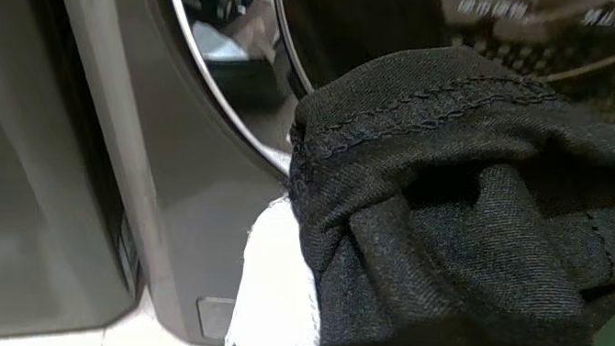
Along the camera's viewing axis, the surface at x=314, y=72 is 38.4 centimeters out.
The surface at x=196, y=341 lies at roughly 72.7 centimeters from the camera.
Measured from the camera, the surface at x=85, y=99 is 49.0 centimeters away.
The surface at x=113, y=319 lies at a distance from the surface at x=196, y=341 of about 11.5 centimeters.
distance from the surface at x=40, y=319 to the surface at x=85, y=99 is roughly 34.4 centimeters
In camera coordinates, the surface at x=613, y=78 has a depth of 41.4 centimeters.
Given the surface at x=113, y=319 and the surface at x=50, y=160, the farther one from the lens is the surface at x=113, y=319.
Taking depth into account, the surface at x=314, y=72 and the surface at x=50, y=160 are 25.6 centimeters apart.
